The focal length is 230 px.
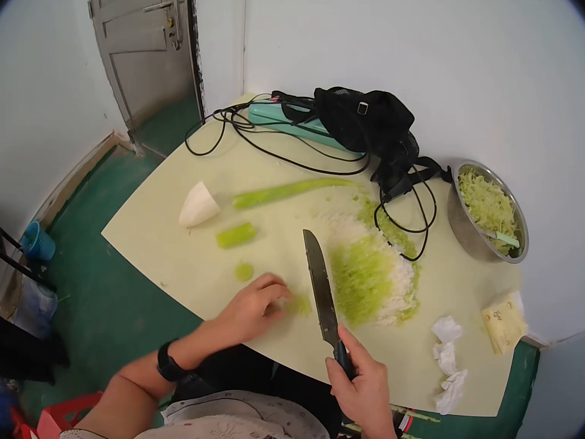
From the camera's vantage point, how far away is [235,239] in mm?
374

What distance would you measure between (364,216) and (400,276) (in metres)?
0.145

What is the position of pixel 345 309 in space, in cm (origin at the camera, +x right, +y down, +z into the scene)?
(8.7, 14.6, 35.4)

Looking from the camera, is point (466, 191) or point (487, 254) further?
point (466, 191)

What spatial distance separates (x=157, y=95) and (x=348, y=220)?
102.1 centimetres

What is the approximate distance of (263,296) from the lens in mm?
290

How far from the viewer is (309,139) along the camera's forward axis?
1.859ft

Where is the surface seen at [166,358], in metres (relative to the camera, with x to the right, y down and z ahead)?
(-0.176, 0.194, 0.249)

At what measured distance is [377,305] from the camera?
0.345 meters

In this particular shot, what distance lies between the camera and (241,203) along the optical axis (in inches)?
16.53

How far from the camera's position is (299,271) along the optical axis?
0.385 metres

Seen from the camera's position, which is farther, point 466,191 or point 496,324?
point 466,191

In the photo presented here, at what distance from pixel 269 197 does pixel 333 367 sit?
31.3 cm

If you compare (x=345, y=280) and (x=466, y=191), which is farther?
(x=466, y=191)

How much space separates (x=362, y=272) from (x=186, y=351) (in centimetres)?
29.0

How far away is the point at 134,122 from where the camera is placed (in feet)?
3.800

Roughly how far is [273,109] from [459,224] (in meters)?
0.515

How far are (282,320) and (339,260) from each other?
0.138 m

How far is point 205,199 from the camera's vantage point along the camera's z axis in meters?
0.377

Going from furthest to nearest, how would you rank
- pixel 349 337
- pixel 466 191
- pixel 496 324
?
pixel 466 191 > pixel 496 324 > pixel 349 337

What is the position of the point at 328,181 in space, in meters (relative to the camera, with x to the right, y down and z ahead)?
(0.077, -0.082, 0.495)

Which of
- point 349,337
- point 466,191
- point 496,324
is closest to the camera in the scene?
point 349,337

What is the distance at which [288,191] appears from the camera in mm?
459
